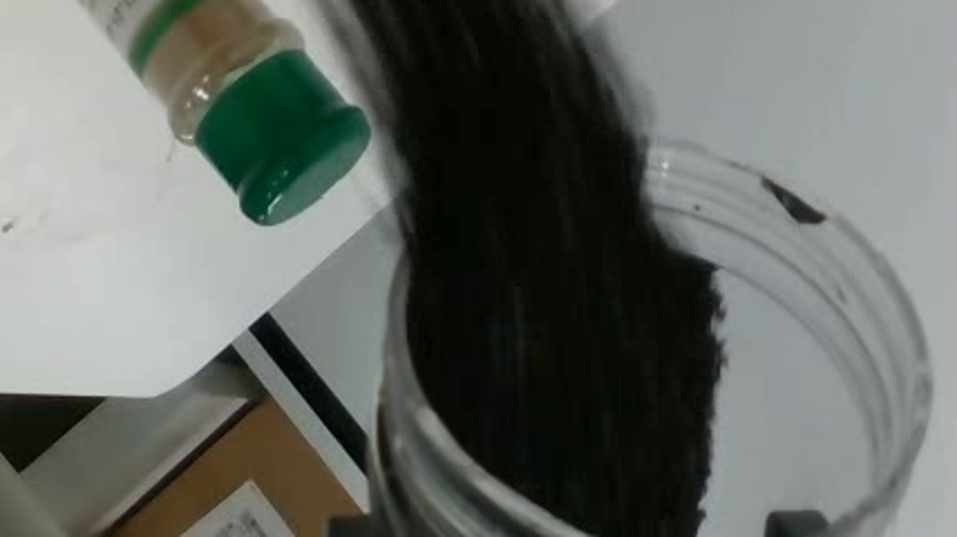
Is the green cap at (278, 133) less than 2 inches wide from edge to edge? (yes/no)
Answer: Yes.
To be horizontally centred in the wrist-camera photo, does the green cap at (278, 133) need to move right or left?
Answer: right
